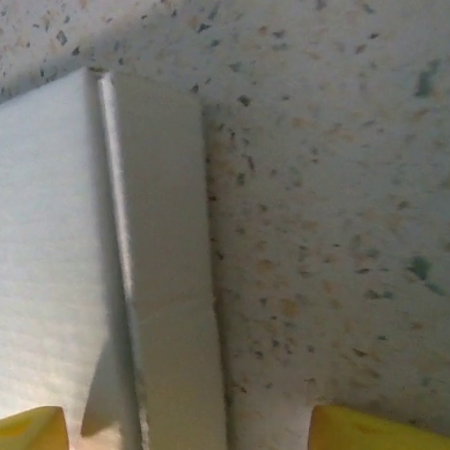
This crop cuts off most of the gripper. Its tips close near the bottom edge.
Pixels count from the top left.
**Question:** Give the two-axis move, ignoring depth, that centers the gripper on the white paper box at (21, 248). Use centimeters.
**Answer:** Roughly 3.7 cm left and 3.0 cm up.

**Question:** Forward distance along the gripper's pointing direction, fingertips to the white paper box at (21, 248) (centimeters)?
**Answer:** 2.4 cm along the approach axis.

